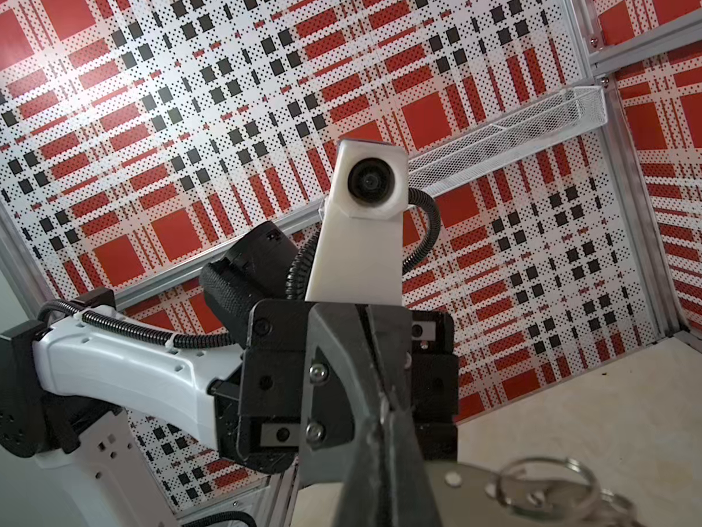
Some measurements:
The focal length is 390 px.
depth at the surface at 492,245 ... 68.7 cm
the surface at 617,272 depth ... 68.2 cm
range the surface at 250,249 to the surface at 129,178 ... 56.5 cm
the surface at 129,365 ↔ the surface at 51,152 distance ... 56.2 cm
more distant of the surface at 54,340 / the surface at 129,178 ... the surface at 129,178
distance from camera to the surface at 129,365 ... 33.6 cm
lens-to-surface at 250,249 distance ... 26.0 cm
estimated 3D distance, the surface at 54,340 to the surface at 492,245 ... 61.2 cm
